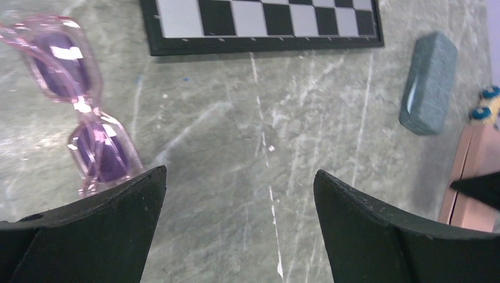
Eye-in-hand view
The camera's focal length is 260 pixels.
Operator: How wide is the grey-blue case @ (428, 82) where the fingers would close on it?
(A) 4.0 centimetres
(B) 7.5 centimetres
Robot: (B) 7.5 centimetres
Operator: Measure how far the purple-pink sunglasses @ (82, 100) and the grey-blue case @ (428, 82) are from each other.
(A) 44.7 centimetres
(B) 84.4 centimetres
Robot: (A) 44.7 centimetres
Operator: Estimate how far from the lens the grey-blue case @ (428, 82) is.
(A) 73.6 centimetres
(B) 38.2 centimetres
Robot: (B) 38.2 centimetres
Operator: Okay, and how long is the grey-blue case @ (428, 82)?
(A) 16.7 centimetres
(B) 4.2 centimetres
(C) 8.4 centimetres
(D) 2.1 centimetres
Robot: (A) 16.7 centimetres
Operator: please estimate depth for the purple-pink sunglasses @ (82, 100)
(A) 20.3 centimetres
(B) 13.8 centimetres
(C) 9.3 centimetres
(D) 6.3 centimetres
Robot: (A) 20.3 centimetres
